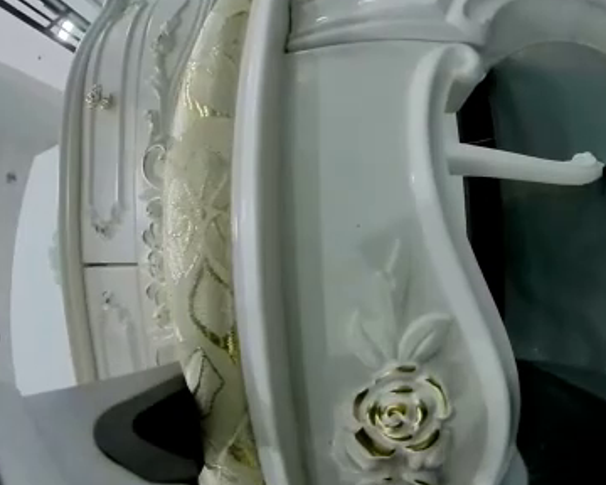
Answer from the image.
Using depth, how far is the spot at x=137, y=295 from the spot at x=155, y=337? Give it in cm. Round it. Use a full sentence. Answer: The spot at x=155, y=337 lies at a distance from the spot at x=137, y=295 of about 5 centimetres.
Tell me the distance from the camera to the spot at x=137, y=295. Give it in cm. Round it. Use a full sentence. Answer: Along the camera's viewing axis, the spot at x=137, y=295 is 28 centimetres out.
From the camera, how far is the spot at x=160, y=105? Give it in cm. Round it. Use a full sentence. Answer: The camera is separated from the spot at x=160, y=105 by 25 centimetres.
Between the spot at x=142, y=319 and the spot at x=140, y=113, how far is it? Give it in cm. Round it. Use a full sentence. Answer: Measured point to point, the spot at x=140, y=113 and the spot at x=142, y=319 are 23 centimetres apart.
What's the camera's distance to the spot at x=177, y=49? Give it in cm. Round it. Use a full sentence. Answer: The depth of the spot at x=177, y=49 is 24 centimetres.
Guess how far the spot at x=142, y=319 is from the lens. Give it in cm. Round it. Use a full sentence. Answer: The estimated depth of the spot at x=142, y=319 from the camera is 27 centimetres.
Work out how far the spot at x=135, y=138 is from the camera's viewpoint. Give it in cm. Round it. Use a full sentence. Answer: Seen from the camera, the spot at x=135, y=138 lies at a depth of 27 centimetres.
Would you say the spot at x=155, y=337 lies more than 60 centimetres from where the camera is? Answer: no
